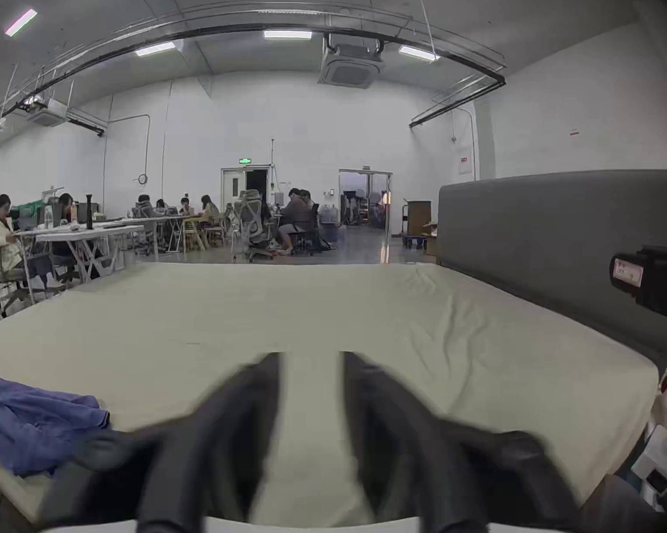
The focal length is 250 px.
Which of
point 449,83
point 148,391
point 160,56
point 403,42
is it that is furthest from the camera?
point 449,83

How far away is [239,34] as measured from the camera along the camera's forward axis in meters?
3.913

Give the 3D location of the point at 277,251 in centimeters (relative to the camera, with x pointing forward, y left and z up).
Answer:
(445.0, 102.6, 26.3)

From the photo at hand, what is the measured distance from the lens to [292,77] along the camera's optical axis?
6031 mm

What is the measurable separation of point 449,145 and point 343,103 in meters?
4.041

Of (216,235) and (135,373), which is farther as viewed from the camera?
(216,235)

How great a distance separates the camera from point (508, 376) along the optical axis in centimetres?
42.5

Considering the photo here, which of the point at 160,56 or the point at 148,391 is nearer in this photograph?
the point at 148,391

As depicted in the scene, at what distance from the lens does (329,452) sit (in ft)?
0.947

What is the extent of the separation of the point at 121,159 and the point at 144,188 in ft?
4.787

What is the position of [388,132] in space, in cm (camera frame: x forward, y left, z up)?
(703.9, -185.7, 424.4)

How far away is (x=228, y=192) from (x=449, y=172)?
24.197 ft

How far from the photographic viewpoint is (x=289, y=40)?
445.1cm

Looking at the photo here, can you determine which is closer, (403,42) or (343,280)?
(343,280)

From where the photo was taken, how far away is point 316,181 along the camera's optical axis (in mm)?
7001

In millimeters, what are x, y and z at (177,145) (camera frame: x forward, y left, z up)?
(5803, 4634, 3600)

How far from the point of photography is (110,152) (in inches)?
205.73

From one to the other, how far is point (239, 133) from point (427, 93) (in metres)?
6.557

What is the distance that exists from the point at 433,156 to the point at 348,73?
5118mm

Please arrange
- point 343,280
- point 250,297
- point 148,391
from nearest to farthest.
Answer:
point 148,391 → point 250,297 → point 343,280

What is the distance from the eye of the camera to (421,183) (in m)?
7.637

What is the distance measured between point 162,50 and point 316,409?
302.43 inches

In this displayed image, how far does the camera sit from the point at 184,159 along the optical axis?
19.566 feet
